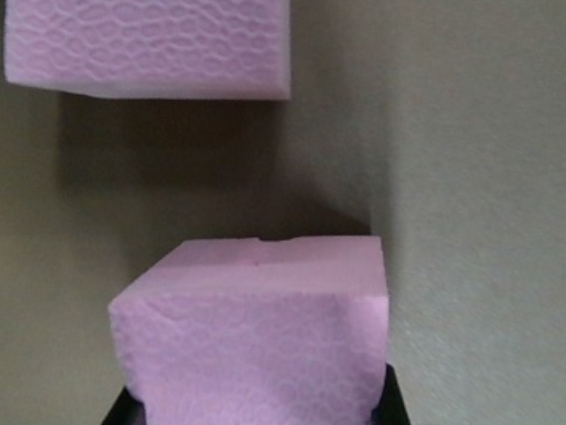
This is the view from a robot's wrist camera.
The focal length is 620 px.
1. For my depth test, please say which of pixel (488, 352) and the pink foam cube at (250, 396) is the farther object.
The more distant is pixel (488, 352).
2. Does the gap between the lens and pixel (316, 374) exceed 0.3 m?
no
